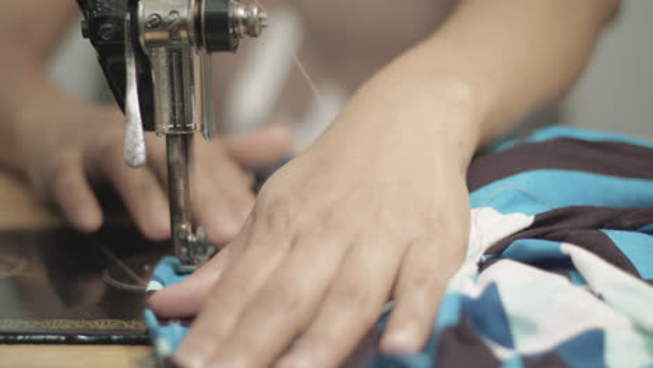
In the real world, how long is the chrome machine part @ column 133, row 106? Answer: 5.5 cm
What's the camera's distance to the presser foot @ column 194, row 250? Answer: 35.5 cm
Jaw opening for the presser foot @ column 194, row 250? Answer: 1.3 cm
